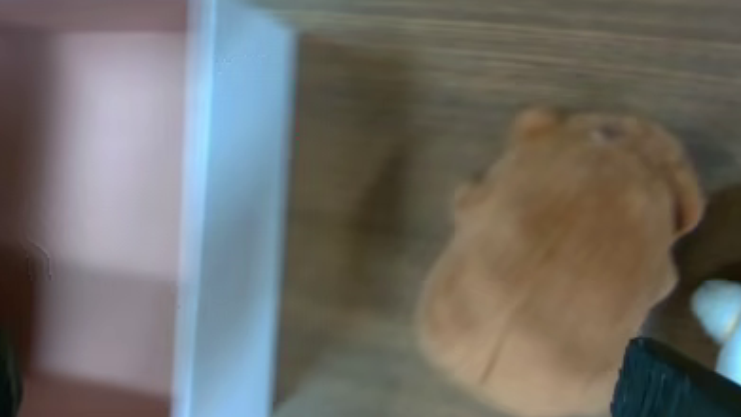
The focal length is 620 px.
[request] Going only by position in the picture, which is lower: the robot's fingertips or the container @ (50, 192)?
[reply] The robot's fingertips are lower in the picture.
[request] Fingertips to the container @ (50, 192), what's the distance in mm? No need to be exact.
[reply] From the end effector fingertips to the container it is 275 mm.
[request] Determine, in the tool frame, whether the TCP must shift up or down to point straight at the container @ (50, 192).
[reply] In gripper coordinates, pointing straight at the container @ (50, 192) requires the gripper to move down.
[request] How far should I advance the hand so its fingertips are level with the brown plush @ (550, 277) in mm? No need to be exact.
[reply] The along-axis distance from the fingertips to the brown plush @ (550, 277) works out to 74 mm.
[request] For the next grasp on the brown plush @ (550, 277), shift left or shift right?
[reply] Horizontally, the brown plush @ (550, 277) is offset from the gripper to the right.
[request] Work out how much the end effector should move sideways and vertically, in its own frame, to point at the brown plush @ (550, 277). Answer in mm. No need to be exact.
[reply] The in-plane displacement from the gripper axis to the brown plush @ (550, 277) amounts to 65 mm to the right and 42 mm down.
